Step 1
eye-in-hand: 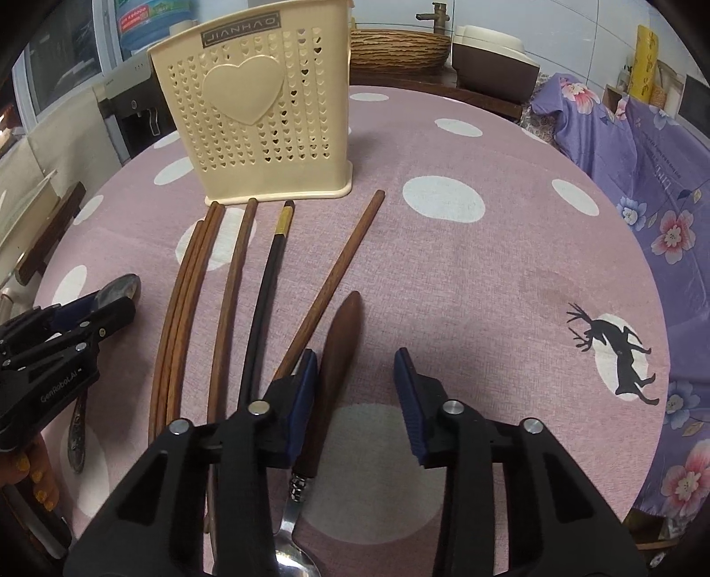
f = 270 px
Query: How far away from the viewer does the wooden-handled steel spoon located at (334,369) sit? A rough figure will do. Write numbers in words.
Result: One hundred twenty-two millimetres.
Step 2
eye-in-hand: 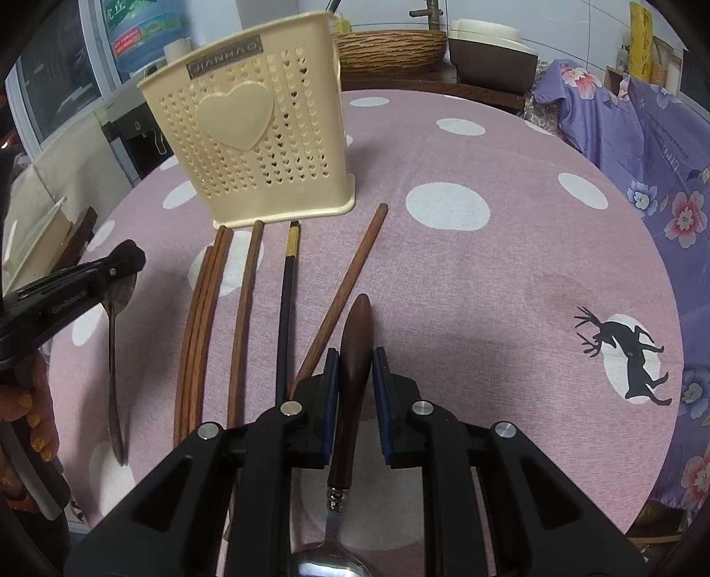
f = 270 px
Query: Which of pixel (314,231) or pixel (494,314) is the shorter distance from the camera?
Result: Pixel (494,314).
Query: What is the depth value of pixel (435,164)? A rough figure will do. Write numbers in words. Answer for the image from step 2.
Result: Two hundred fifty millimetres.
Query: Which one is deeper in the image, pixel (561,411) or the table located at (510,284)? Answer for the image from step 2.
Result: The table located at (510,284).
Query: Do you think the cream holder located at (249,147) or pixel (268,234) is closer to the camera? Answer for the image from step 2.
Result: The cream holder located at (249,147).
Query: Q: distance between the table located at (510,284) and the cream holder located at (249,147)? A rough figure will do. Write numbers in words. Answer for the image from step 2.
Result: One hundred ninety-nine millimetres.
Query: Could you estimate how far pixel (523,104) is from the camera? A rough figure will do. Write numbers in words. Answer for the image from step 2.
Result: Four hundred sixty-five millimetres.
